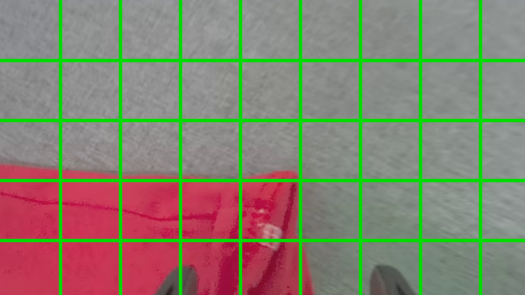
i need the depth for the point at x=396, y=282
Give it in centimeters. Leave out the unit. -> 9.4
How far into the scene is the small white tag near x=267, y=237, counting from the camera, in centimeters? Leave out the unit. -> 12.4
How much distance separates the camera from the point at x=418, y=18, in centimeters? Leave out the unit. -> 16.0
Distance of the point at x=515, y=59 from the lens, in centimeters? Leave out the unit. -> 15.5
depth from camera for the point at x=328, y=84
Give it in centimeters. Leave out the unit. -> 15.2
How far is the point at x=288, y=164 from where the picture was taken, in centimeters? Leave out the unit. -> 14.3
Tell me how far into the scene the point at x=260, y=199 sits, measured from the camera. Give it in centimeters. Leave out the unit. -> 12.8
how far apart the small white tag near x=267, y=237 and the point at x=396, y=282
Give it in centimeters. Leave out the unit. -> 4.2
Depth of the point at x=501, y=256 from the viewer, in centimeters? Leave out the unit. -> 13.4
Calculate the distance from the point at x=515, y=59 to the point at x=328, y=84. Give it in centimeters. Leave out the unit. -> 6.8
